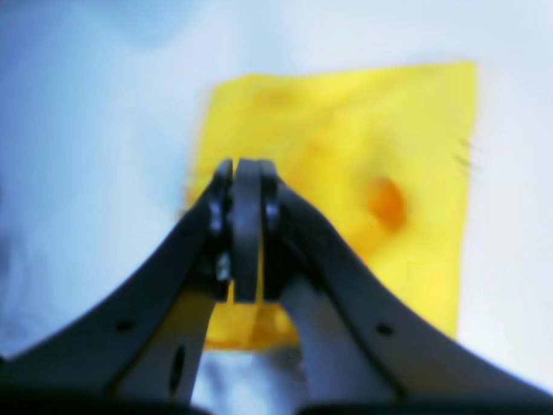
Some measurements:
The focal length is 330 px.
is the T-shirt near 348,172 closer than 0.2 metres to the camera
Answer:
no
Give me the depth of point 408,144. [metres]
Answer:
Point 408,144 sits about 0.241 metres away.
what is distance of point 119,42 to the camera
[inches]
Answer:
Maybe 13.1 inches.
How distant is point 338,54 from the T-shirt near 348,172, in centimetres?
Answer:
Roughly 9.8 centimetres in a straight line.
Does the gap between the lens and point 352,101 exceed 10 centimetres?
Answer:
yes
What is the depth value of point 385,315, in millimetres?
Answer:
The depth is 63 millimetres.
